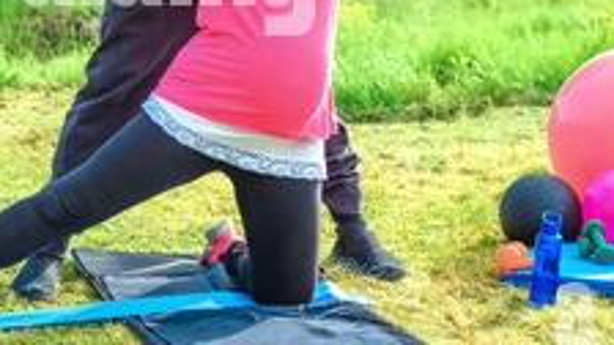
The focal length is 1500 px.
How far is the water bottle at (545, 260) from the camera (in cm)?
420.7
